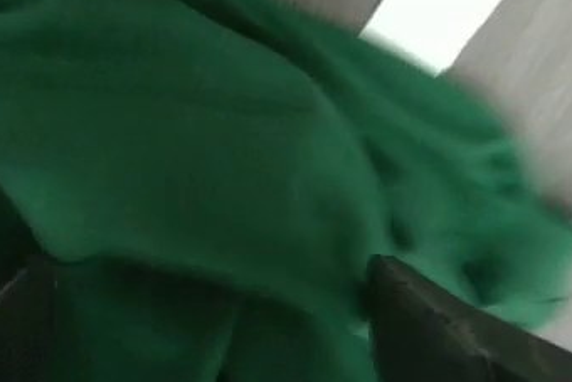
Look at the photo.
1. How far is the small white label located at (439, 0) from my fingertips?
Close to 81 mm.
